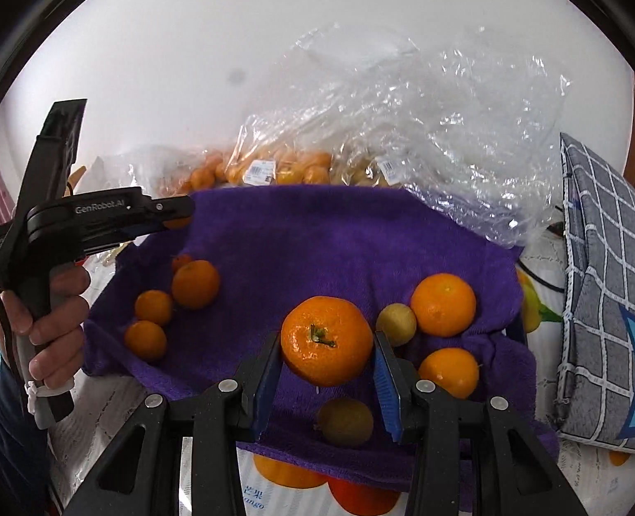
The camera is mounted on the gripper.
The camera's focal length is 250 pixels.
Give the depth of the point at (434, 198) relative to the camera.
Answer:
Approx. 189 mm.
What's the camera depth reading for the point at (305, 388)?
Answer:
Approx. 132 mm.
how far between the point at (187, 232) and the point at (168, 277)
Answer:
Approx. 65 mm.
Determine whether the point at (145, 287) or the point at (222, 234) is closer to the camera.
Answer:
The point at (145, 287).
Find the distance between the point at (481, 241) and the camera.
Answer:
Approx. 158 mm.
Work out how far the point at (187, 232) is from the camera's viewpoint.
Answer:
Approx. 269 mm.
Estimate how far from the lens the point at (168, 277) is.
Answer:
Approx. 226 mm.
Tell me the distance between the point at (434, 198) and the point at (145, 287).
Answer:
Approx. 284 mm.
